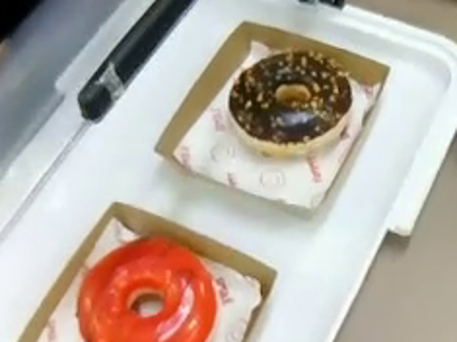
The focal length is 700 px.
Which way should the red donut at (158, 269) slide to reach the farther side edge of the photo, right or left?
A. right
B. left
A

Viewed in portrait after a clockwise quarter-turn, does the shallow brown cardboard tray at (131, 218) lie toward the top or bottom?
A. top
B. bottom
A

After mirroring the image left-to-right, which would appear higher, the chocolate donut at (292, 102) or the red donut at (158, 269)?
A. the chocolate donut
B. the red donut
A

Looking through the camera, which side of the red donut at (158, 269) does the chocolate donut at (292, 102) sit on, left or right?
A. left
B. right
B

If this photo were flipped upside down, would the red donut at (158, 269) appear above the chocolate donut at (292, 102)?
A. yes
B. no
A

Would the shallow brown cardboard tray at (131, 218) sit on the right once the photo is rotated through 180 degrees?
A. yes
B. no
A

